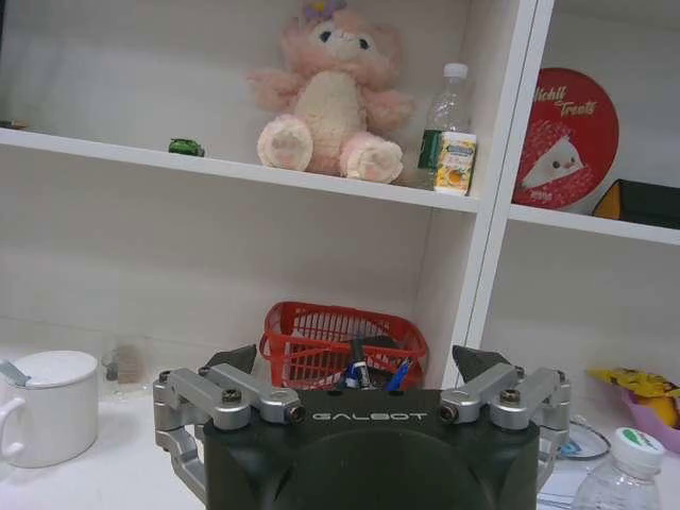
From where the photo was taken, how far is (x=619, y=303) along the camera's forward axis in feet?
2.537

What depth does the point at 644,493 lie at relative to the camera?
1.033ft

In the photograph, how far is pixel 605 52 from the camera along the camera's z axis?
0.694 m

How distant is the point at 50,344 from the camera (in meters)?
0.704

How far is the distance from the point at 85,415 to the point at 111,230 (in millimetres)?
388

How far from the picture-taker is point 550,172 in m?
0.654

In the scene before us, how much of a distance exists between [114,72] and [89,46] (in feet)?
0.186

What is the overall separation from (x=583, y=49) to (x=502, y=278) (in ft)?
1.349

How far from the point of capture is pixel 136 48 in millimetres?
696

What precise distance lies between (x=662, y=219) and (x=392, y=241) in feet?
1.380

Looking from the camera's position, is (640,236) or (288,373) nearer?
(640,236)

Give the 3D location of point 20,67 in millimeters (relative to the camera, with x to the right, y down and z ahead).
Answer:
(-535, -325, 703)

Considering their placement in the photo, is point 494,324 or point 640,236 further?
point 494,324

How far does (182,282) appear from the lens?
0.767 meters

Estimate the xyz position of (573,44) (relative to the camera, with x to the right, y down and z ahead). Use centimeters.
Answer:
(39.9, -35.9, 69.1)

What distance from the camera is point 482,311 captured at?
52.8cm

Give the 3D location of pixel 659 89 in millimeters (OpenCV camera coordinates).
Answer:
(554, -288, 706)

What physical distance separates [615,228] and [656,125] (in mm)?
357

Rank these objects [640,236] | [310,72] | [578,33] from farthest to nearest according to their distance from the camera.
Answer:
1. [578,33]
2. [310,72]
3. [640,236]

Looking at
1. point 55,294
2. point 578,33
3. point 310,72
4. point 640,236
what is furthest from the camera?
point 55,294

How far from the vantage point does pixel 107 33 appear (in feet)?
2.271

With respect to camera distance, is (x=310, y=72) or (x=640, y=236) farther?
(x=310, y=72)

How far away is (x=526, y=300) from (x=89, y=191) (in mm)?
818
